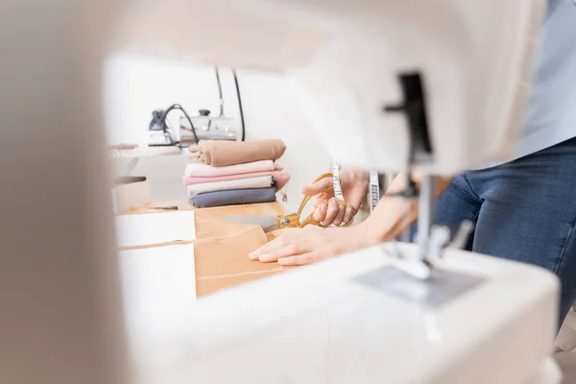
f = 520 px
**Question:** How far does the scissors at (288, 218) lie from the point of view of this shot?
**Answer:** That's 90.0 cm.

